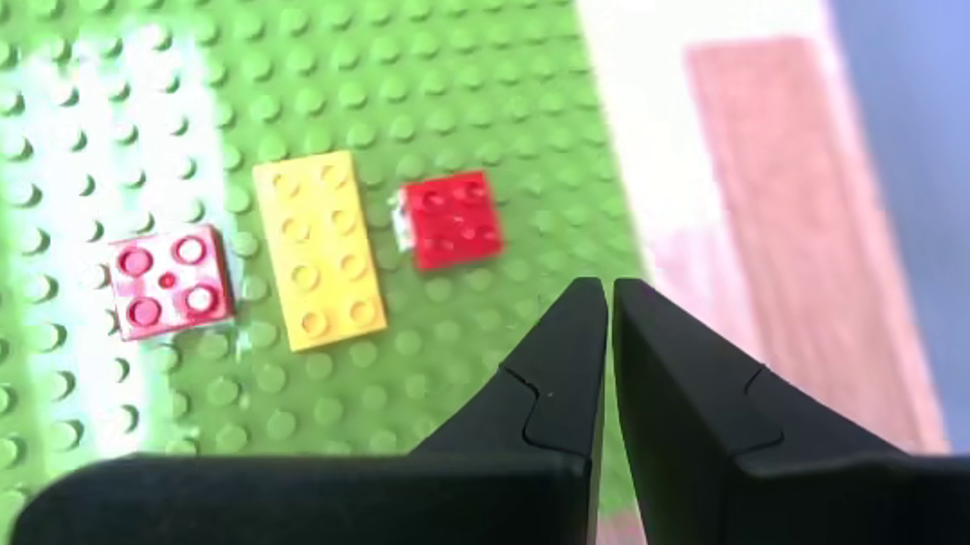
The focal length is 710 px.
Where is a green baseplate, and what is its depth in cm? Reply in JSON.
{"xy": [141, 69], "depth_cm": 25.3}
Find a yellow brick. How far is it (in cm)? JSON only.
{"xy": [310, 200], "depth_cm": 24.8}
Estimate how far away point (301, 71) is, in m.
0.269
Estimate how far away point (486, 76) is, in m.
0.296
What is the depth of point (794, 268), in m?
0.334
